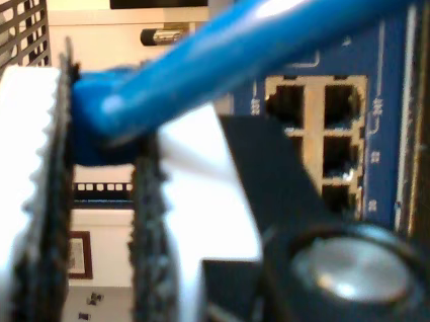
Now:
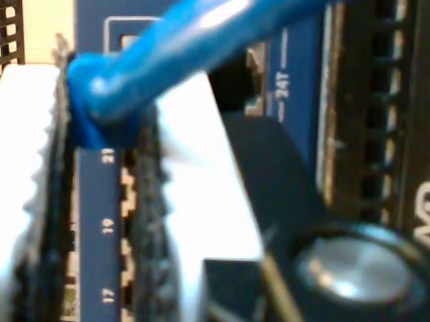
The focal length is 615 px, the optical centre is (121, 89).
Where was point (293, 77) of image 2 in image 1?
[384, 101]
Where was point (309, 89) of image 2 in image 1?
[394, 109]
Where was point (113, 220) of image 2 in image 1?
hidden
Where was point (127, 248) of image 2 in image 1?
hidden
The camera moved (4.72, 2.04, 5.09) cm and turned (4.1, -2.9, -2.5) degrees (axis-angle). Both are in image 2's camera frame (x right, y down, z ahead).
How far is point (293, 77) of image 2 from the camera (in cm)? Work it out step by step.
In image 1: (384, 101)
Lens distortion: small
Corrected for the turn = (384, 101) rotated by (-4.1, 2.9, 2.5) degrees = (421, 158)
Parallax in x = 421 - 293 = 128 px
Pixels from centre = 421 - 121 = 300 px
Depth = (focal length * move right - pixels from centre * move ahead) / parallax = (615 * 4.72 - 300 * 5.09) / 128 = (2902.8 - 1527) / 128 = 1375.8 / 128 = 10.7 cm
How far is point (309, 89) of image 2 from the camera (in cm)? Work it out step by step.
In image 1: (394, 109)
Lens distortion: small
Corrected for the turn = (394, 109) rotated by (-4.1, 2.9, 2.5) degrees = (432, 167)
Parallax in x = 432 - 309 = 123 px
Pixels from centre = 432 - 121 = 311 px
Depth = (focal length * move right - pixels from centre * move ahead) / parallax = (615 * 4.72 - 311 * 5.09) / 123 = (2902.8 - 1582.99) / 123 = 1319.81 / 123 = 10.7 cm
